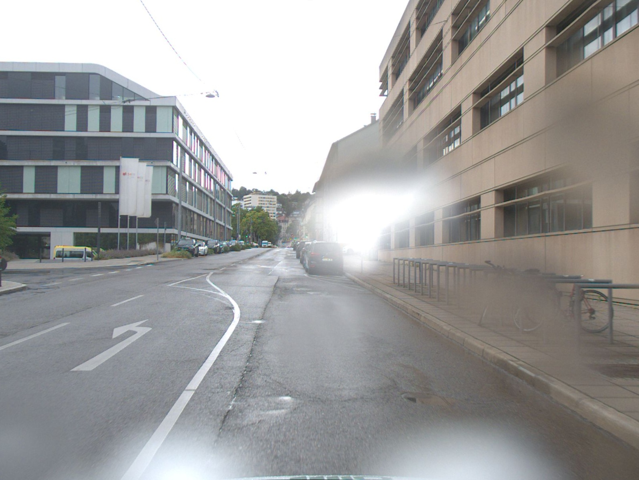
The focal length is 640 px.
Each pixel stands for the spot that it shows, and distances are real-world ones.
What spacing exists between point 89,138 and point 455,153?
57262 mm

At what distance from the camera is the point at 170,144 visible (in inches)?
3011

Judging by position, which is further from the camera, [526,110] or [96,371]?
[526,110]

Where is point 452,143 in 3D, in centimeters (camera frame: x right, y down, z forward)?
(726, -506, 3545)

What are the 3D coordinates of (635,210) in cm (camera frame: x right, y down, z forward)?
(706, -63, 1457)

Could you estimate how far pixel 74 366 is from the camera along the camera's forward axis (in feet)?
26.3

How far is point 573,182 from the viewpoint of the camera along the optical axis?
1884 cm

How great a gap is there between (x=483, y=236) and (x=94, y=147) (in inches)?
2412

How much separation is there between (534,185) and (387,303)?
872 cm

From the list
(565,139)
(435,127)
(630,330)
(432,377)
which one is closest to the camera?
(432,377)

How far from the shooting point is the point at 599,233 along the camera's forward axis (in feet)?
52.9

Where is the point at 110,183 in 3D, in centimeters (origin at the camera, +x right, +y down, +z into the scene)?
(-2397, -619, 7367)

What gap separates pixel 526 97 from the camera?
2107 cm

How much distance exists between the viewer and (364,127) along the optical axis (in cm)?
7712

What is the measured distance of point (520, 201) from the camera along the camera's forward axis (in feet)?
73.0

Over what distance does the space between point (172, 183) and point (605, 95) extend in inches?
2549

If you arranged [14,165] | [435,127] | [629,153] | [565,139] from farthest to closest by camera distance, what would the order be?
1. [14,165]
2. [435,127]
3. [565,139]
4. [629,153]

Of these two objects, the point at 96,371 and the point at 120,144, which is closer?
the point at 96,371

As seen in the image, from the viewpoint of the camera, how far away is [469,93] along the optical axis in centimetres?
2784

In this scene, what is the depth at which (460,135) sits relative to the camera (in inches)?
1239

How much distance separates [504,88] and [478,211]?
5.15 meters

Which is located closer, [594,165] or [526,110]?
[594,165]

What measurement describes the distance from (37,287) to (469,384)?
58.9 feet
